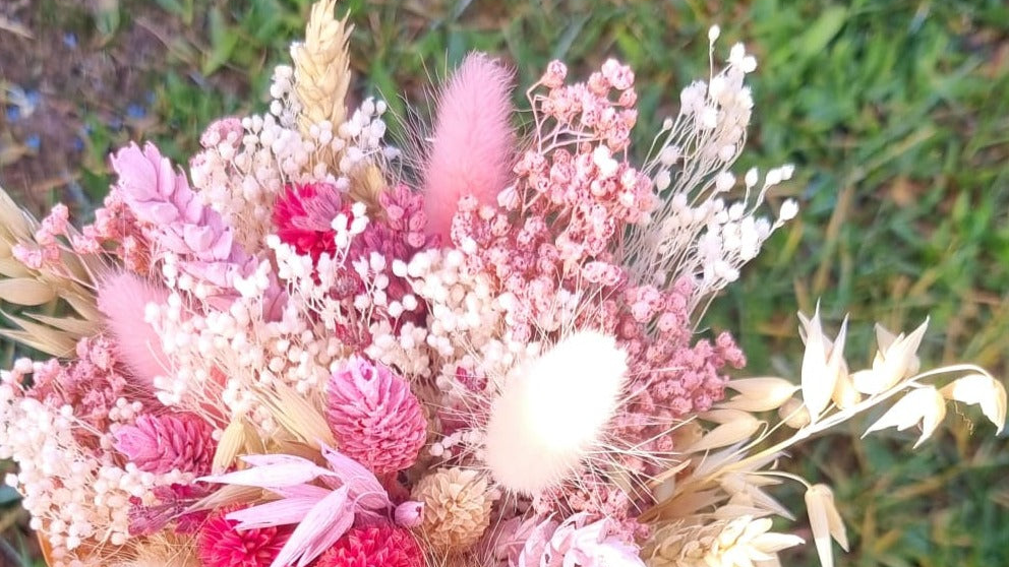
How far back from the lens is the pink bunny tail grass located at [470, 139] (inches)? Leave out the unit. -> 16.8
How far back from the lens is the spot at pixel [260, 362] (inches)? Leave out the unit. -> 16.1
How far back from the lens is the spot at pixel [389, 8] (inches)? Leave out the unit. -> 28.1
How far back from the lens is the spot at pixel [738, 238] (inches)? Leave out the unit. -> 16.1
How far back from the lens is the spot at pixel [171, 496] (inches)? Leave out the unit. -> 16.6
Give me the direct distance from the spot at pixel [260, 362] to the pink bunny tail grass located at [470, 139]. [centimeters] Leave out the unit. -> 8.1
